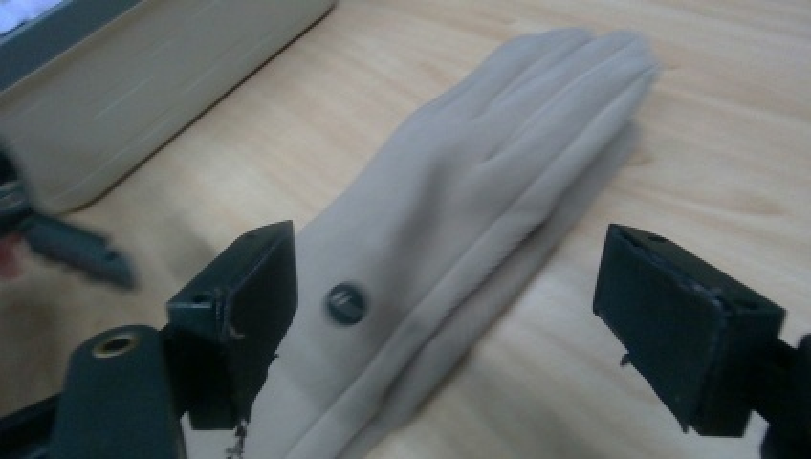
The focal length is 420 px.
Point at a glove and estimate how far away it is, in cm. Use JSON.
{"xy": [423, 249], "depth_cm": 15.9}
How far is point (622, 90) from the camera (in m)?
0.17
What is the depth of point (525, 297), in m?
0.17
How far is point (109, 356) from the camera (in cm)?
6.0
